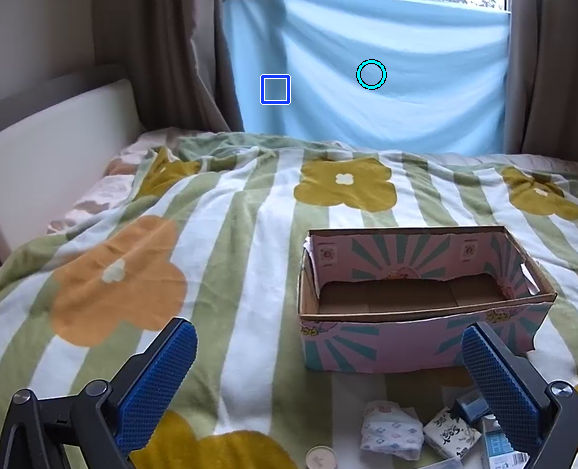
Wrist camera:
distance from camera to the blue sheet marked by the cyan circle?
About 1.016 metres.

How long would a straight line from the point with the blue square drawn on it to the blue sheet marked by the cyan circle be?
approx 0.361 metres

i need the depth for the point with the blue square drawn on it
The depth is 1.110 metres.

